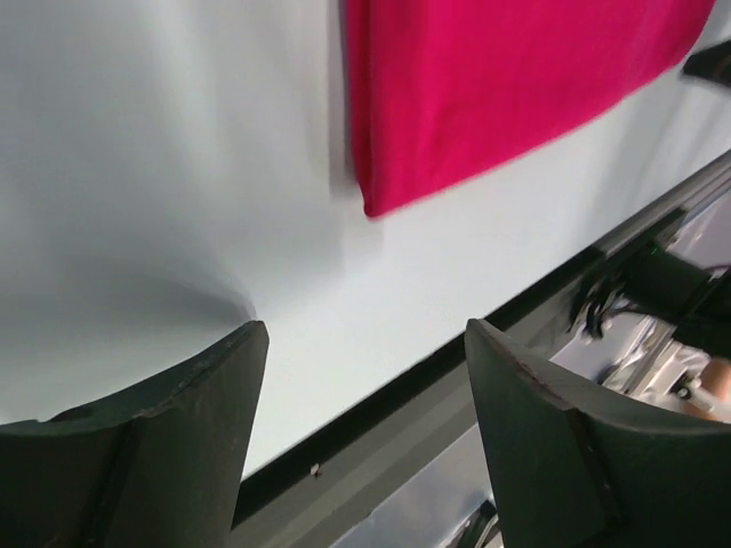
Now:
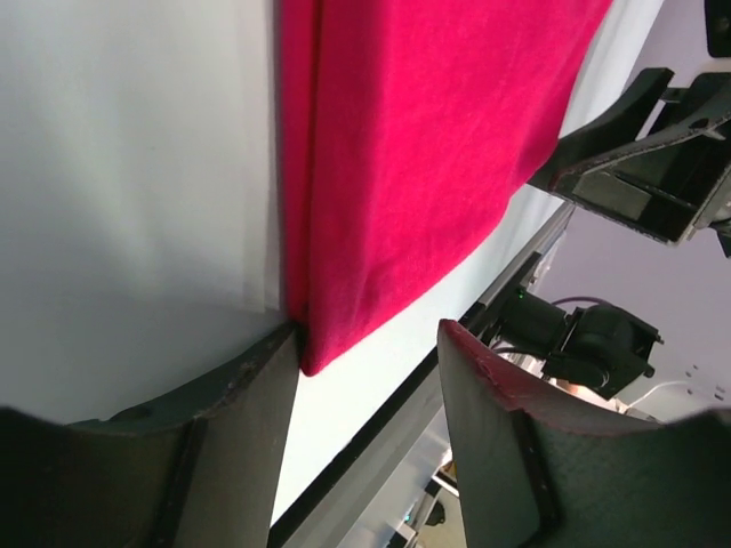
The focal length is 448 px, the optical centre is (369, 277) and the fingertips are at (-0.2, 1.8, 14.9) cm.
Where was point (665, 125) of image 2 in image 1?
out of view
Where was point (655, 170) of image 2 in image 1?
out of view
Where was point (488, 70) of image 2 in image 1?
out of view
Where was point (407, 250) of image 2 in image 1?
[486, 98]
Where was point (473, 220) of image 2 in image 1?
[580, 85]
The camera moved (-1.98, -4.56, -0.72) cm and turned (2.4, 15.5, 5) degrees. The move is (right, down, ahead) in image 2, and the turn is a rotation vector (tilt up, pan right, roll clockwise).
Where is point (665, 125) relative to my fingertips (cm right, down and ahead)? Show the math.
Same point in image 1: out of view, so can't triangulate
Estimated depth ≈ 27.7 cm
Right of the camera ≈ 18.6 cm
Down from the camera ≈ -9.6 cm
Offset = (right, down, depth) − fingertips = (18.6, -9.6, 27.7) − (-0.2, 1.8, 14.9) = (18.8, -11.4, 12.8) cm
Would the fingertips close on that exact spot? no
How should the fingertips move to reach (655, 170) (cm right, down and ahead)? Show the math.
Same point in image 1: out of view, so can't triangulate
Estimated depth ≈ 27.3 cm
Right of the camera ≈ 17.6 cm
Down from the camera ≈ -6.6 cm
Offset = (right, down, depth) − fingertips = (17.6, -6.6, 27.3) − (-0.2, 1.8, 14.9) = (17.8, -8.4, 12.4) cm
Would the fingertips close on that exact spot? no
